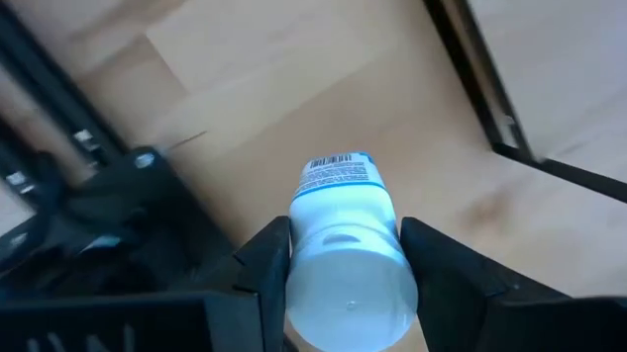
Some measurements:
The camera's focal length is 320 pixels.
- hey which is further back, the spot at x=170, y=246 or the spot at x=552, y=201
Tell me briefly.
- It's the spot at x=552, y=201.
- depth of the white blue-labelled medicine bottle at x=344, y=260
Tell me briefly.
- It's 86mm away.
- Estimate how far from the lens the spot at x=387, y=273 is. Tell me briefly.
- That's 85mm.
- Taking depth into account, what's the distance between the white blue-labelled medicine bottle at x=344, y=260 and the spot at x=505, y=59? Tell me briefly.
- approx 174mm
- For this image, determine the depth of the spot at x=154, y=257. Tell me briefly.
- 212mm or so.
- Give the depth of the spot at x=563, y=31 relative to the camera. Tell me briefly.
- Depth: 185mm.
